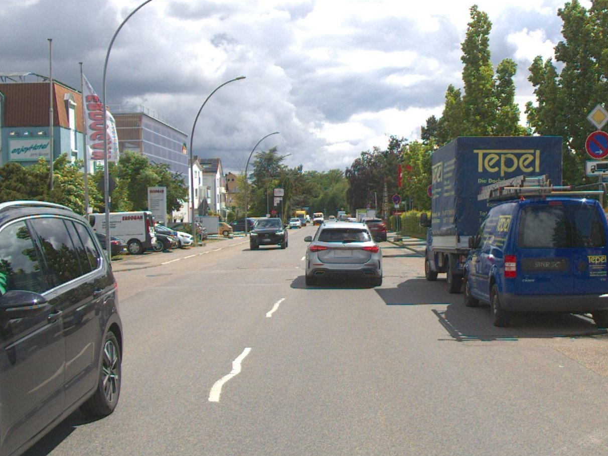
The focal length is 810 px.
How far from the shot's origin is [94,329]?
19.5 ft

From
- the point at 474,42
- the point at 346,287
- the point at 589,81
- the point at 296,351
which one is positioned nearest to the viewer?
the point at 296,351

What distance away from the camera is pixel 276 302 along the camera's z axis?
15.3m

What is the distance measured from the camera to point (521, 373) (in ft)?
26.5

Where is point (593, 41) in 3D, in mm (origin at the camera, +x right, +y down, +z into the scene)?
(10730, -6594, 29439)

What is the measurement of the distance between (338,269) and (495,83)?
21614 millimetres

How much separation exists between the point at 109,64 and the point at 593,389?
26.8m

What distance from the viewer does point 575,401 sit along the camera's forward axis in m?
6.76

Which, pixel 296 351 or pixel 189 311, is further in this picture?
pixel 189 311

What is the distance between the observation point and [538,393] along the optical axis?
23.6 ft

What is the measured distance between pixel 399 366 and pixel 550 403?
2.13 m

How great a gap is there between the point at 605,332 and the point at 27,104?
2065 inches

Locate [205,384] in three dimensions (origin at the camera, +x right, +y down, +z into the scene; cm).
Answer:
(-92, 141, 777)

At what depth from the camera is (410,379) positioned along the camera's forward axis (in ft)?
26.1

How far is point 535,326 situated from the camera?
1146cm

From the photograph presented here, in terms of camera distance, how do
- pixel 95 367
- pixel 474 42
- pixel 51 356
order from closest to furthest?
pixel 51 356
pixel 95 367
pixel 474 42

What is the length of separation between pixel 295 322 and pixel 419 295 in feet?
15.6

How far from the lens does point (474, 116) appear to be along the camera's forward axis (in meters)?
36.1

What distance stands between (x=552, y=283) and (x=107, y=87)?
77.5 ft

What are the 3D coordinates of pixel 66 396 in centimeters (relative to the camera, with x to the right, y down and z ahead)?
(-154, 104, 539)

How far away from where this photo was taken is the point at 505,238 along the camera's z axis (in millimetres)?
11537

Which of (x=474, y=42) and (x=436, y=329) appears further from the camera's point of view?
(x=474, y=42)

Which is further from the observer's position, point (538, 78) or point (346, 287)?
point (538, 78)
